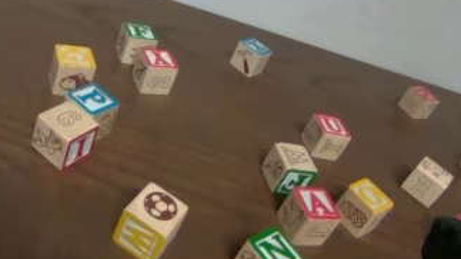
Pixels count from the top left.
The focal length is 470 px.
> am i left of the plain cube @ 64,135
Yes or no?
No.
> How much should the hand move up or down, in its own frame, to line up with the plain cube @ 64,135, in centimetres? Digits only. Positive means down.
9.2
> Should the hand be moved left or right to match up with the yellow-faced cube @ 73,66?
left
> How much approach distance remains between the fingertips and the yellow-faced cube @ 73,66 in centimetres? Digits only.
26.2
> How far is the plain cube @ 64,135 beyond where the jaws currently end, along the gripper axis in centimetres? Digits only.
18.2
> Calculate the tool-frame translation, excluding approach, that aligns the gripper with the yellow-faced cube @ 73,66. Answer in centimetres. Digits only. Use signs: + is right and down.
[-9.4, 8.0]
